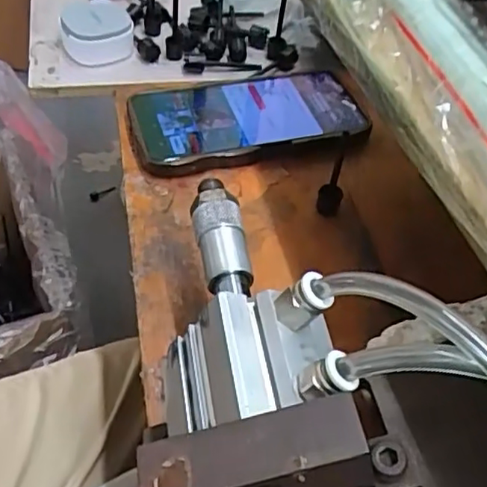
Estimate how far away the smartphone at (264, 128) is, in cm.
43.0
